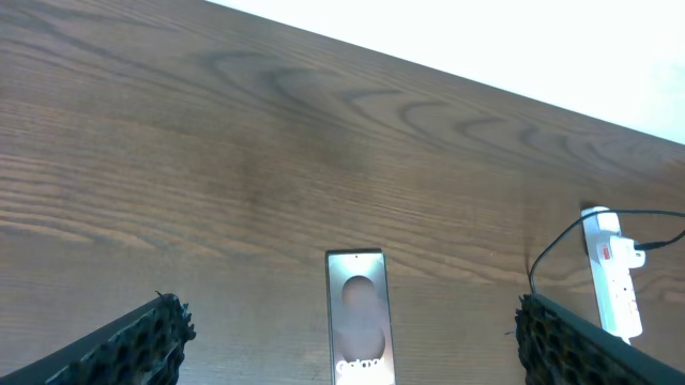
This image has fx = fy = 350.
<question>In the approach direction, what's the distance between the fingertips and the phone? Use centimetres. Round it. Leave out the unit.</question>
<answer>24</answer>
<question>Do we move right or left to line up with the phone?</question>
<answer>right</answer>
